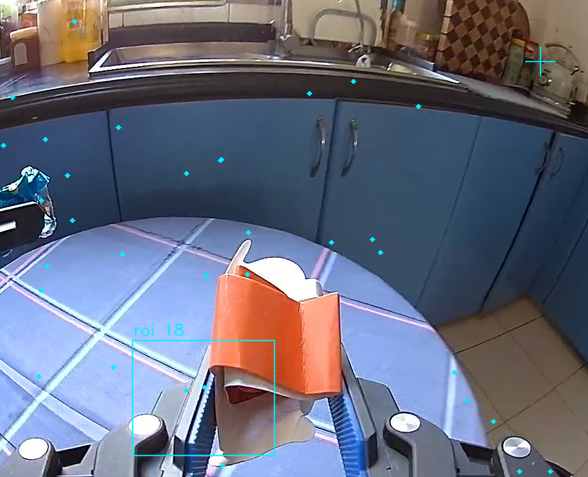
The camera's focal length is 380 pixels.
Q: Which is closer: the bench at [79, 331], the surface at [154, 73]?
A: The bench at [79, 331].
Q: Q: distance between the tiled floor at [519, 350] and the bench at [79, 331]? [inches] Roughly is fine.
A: 54 inches.
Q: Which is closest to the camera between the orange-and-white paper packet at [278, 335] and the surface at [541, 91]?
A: The orange-and-white paper packet at [278, 335].
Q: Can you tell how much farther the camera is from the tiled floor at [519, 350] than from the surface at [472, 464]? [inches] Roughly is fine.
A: 43 inches.
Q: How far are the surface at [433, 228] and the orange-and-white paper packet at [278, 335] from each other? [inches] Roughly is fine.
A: 34 inches.
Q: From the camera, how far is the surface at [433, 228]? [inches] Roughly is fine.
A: 35 inches.
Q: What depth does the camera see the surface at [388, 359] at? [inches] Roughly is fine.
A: 13 inches.
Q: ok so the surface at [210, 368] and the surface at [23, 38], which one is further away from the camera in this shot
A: The surface at [23, 38].
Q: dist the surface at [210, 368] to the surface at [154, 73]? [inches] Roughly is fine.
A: 21 inches.
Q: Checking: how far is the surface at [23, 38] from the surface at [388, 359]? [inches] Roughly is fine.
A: 38 inches.
